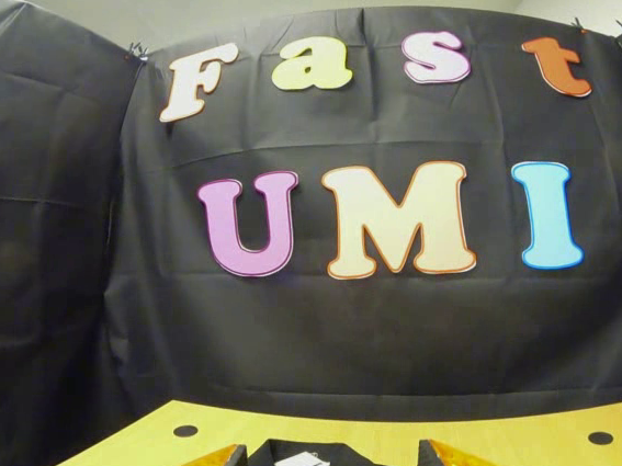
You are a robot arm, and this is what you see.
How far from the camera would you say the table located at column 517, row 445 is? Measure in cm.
43.6 cm.
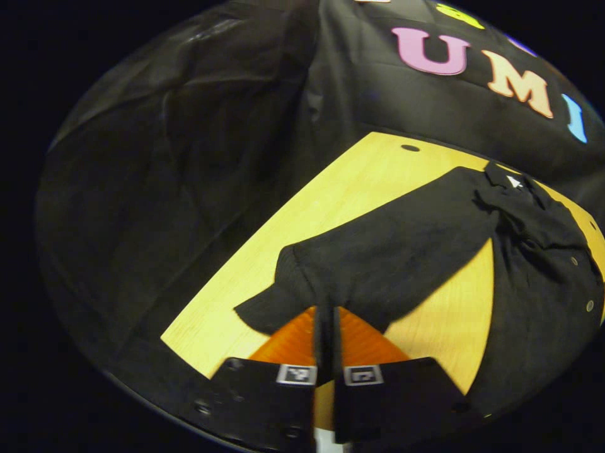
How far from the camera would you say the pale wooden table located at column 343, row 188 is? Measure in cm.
28.6 cm.
